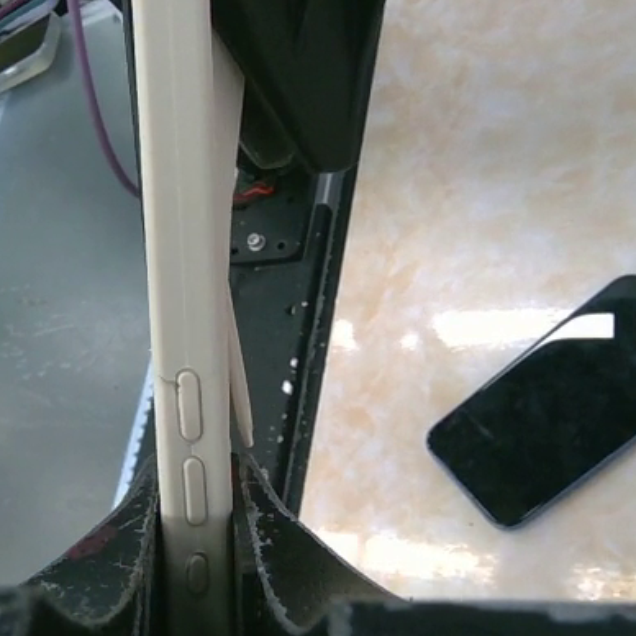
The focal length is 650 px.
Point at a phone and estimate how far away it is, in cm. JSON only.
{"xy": [631, 353], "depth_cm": 32.9}
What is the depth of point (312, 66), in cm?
15.7
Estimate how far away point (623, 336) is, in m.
0.335
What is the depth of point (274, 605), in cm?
6.8
